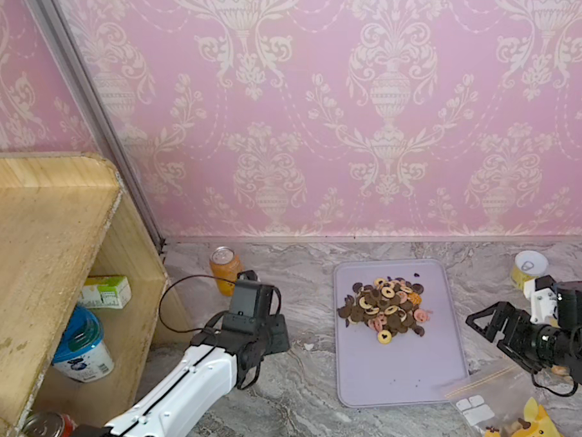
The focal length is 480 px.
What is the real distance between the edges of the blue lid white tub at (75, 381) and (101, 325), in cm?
10.2
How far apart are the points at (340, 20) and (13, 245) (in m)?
0.633
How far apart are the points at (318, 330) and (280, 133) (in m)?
0.436
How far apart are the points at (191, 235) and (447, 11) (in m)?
0.814
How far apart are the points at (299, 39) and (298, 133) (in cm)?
19.6
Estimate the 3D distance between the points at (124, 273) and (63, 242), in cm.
22.2
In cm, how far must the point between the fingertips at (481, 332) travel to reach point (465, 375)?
16.5
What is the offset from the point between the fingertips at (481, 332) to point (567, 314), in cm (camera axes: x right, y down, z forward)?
7.5, -4.1, -17.4
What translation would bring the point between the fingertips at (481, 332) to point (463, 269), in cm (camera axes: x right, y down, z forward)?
4.1, -12.1, 33.2
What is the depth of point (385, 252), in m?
1.213
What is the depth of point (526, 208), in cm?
119.1
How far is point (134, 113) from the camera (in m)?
0.991
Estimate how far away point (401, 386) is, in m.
0.968
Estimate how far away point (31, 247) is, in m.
0.634
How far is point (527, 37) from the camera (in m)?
0.875
